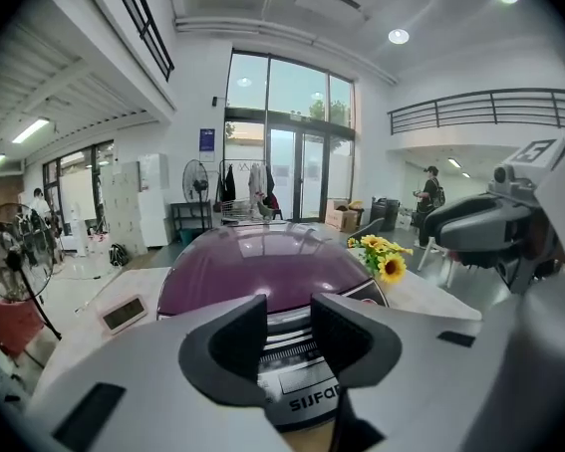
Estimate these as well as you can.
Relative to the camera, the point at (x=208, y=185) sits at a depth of two hundred seventy-four centimetres.
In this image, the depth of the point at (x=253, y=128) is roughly two hundred ninety-one centimetres.
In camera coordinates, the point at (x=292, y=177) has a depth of three hundred fifty-one centimetres.
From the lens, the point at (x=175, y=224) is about two hundred sixty centimetres away.
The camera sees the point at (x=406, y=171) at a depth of four hundred twelve centimetres.
